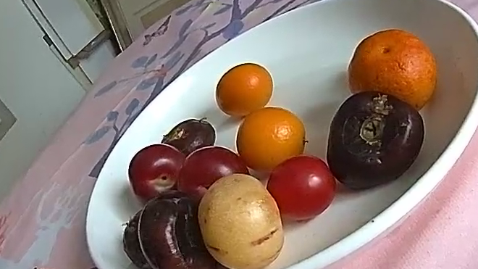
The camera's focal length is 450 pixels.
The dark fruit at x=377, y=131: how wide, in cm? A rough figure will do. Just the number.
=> 4
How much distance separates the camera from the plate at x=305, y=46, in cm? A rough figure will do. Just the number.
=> 33
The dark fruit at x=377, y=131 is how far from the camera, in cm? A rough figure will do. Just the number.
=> 19
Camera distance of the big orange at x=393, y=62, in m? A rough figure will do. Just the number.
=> 0.21
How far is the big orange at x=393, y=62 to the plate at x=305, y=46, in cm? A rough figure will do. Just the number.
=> 14
